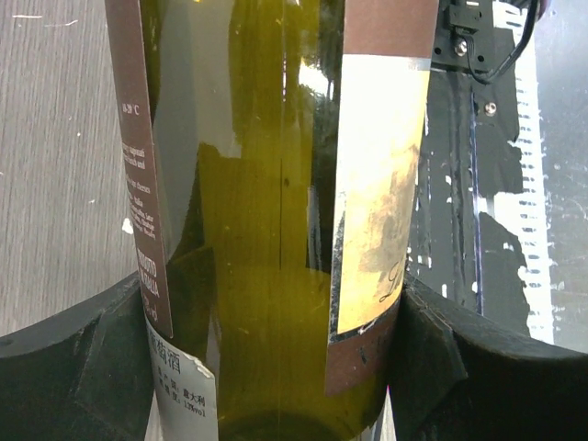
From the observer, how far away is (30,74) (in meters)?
0.246

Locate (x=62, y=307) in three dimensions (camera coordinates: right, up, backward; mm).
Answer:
(-140, -53, -233)

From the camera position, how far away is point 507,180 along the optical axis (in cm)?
32.9

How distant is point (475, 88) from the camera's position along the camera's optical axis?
1.094ft

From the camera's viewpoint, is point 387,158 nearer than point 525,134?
Yes

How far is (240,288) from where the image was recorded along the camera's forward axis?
0.079 metres

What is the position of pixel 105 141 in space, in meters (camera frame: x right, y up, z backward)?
(-0.123, 0.052, -0.253)

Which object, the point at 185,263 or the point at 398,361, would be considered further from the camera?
the point at 398,361

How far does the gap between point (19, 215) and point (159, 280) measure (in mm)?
203

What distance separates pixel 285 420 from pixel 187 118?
0.224 ft

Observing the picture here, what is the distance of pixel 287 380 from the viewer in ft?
0.284

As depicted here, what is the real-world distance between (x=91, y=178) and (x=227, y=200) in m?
0.211

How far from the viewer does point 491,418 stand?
65 mm

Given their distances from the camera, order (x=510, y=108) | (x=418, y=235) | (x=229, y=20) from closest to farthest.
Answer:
1. (x=229, y=20)
2. (x=418, y=235)
3. (x=510, y=108)

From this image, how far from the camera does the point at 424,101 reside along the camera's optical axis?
3.40 inches

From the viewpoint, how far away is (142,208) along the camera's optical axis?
8.3 cm

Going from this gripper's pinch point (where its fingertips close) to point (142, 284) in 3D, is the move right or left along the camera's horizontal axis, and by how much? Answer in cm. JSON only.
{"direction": "left", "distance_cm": 2.8}

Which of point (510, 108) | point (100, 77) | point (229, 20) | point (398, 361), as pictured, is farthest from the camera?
point (510, 108)

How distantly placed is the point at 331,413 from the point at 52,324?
0.067 metres

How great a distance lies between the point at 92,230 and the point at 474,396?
9.30 inches

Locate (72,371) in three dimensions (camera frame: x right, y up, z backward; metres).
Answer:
(-0.043, -0.029, -0.074)

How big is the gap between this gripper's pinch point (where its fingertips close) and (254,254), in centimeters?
7.3

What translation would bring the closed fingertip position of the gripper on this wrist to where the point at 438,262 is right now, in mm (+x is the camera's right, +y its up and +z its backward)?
(118, -13, -156)

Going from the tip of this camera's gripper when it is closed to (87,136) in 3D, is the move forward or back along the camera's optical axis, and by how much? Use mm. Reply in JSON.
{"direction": "forward", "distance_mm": 101}

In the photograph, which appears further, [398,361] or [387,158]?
[398,361]

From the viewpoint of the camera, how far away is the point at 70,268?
0.779ft

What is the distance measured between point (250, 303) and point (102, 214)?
202mm
